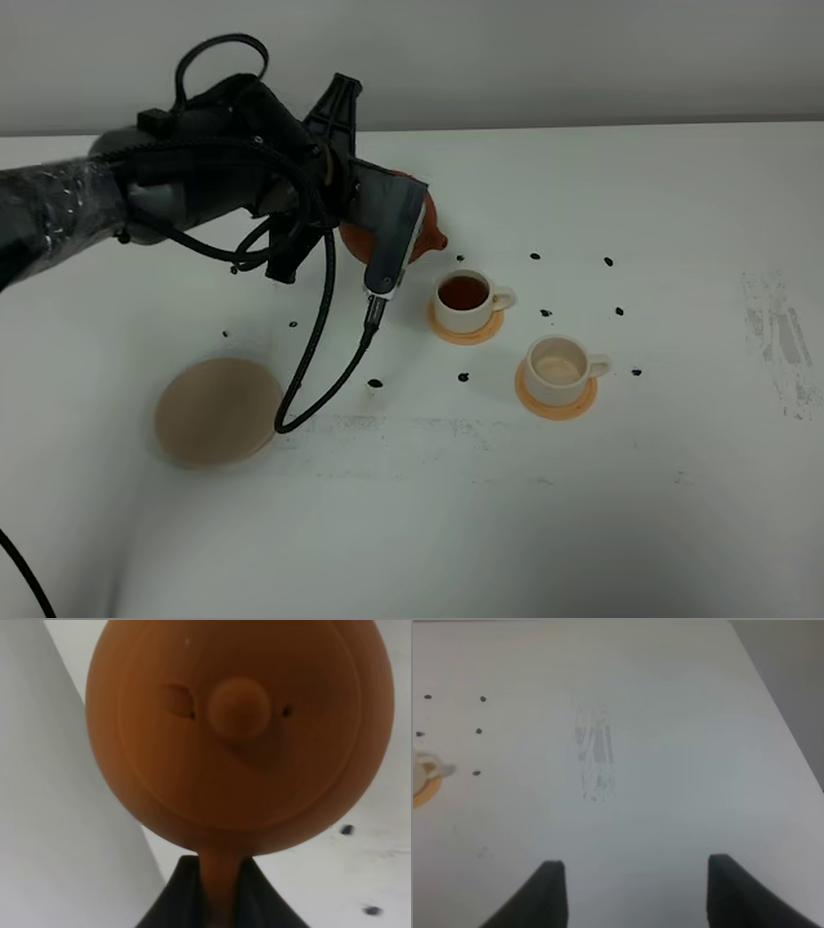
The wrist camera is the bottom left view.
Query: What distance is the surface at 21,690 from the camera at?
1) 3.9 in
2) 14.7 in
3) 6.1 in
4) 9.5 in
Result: 2)
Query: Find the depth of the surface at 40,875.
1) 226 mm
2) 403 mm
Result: 2)
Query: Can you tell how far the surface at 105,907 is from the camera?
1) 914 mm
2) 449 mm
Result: 2)
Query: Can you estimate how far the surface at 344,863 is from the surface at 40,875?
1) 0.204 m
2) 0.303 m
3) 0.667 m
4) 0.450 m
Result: 2)
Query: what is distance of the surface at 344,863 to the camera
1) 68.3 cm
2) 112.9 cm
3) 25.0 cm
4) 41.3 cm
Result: 3)
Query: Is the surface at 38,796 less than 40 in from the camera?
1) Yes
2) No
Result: 1)
